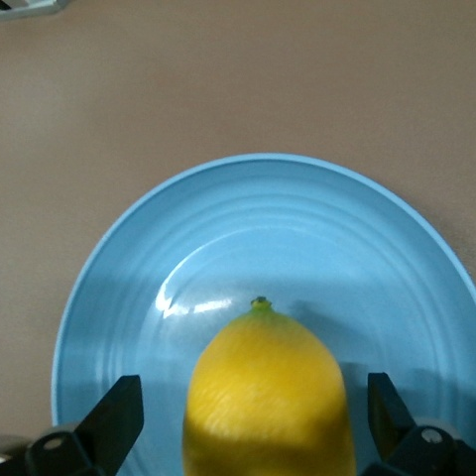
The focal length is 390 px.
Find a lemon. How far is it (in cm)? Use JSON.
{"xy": [264, 392], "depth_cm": 12.0}
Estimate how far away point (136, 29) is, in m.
0.239
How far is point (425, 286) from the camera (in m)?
0.157
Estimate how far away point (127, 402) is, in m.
0.134
